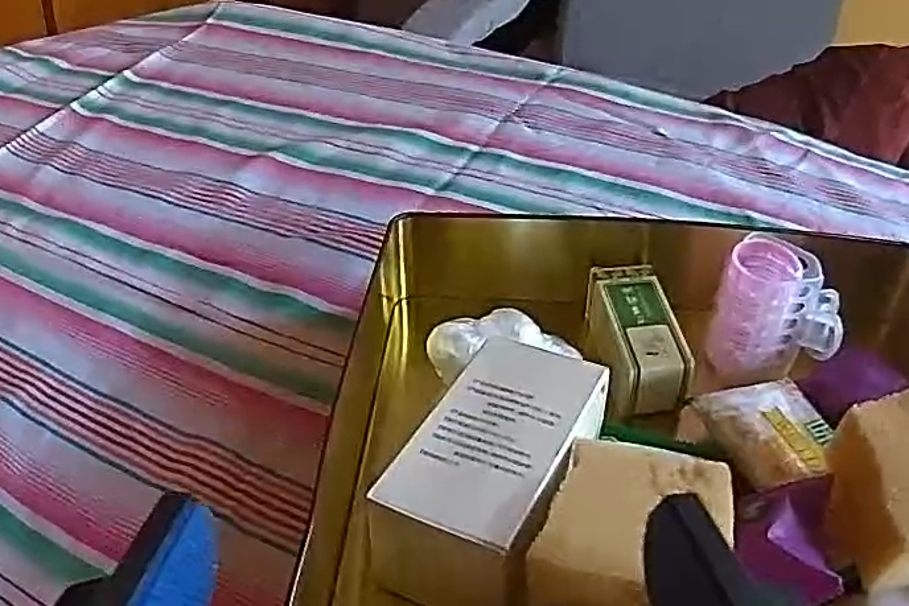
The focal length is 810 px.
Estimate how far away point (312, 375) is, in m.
0.38
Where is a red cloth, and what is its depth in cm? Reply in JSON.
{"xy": [875, 101], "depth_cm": 61.6}
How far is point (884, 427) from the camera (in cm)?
25.9
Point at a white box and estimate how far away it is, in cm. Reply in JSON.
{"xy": [456, 506], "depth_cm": 25.3}
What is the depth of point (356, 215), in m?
0.48
